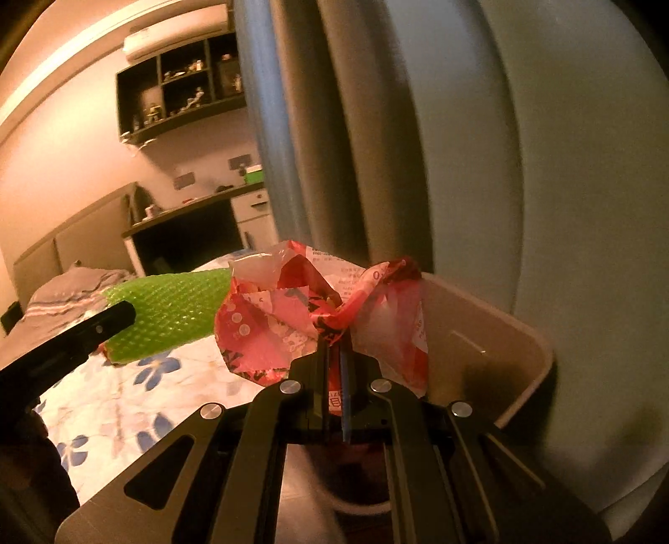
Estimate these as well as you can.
[request] Pixel (266, 121) further away than the beige bin at (501, 334)? Return JSON.
[reply] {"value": true}
[request] Give me the depth of pixel (196, 330). Give it in cm. Return JSON.
[reply] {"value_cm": 16.5}
[request] Which is more close to camera, pixel (504, 392) or pixel (445, 68)? Return JSON.
[reply] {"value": "pixel (445, 68)"}
